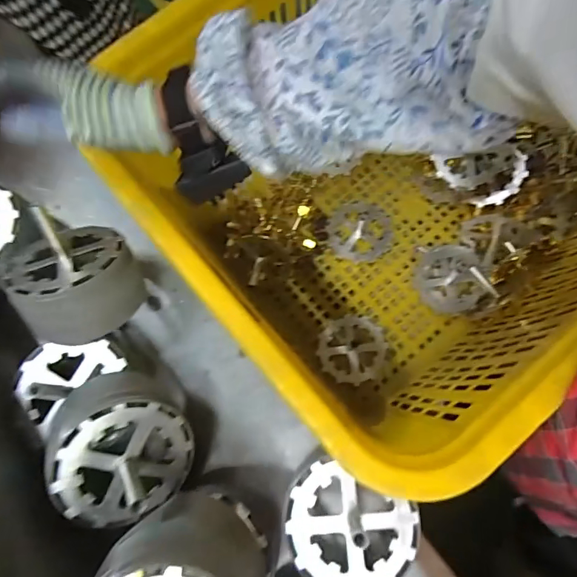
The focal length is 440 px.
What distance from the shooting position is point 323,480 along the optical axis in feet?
1.423

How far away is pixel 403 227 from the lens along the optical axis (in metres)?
0.851

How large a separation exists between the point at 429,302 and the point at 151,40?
23.13 inches

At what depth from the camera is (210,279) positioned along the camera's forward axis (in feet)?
1.382

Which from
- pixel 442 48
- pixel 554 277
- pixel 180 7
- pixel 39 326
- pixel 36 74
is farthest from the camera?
pixel 554 277

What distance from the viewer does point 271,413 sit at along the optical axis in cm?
52.4

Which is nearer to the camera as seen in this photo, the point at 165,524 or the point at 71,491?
the point at 165,524

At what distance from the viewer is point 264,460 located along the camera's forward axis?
0.520 meters

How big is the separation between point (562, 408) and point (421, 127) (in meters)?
0.271

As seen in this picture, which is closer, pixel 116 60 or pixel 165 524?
pixel 165 524

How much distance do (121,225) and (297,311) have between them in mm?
342

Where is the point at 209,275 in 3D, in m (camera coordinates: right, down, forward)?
(-0.076, -0.013, 0.422)

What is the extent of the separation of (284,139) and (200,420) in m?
0.350

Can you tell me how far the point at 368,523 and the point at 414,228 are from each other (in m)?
0.577

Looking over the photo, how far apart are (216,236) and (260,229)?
129 mm

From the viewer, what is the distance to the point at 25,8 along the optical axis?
27.19 inches

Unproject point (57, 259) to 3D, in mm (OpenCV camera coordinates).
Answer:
(-255, -32, 483)

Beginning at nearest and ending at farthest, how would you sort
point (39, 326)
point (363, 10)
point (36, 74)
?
point (363, 10), point (36, 74), point (39, 326)

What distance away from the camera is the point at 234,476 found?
1.680 ft

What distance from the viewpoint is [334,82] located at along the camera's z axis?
0.298 meters

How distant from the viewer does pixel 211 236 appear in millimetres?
834

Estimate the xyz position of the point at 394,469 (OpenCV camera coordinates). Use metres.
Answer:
(0.090, 0.153, 0.369)

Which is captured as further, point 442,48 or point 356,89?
point 356,89
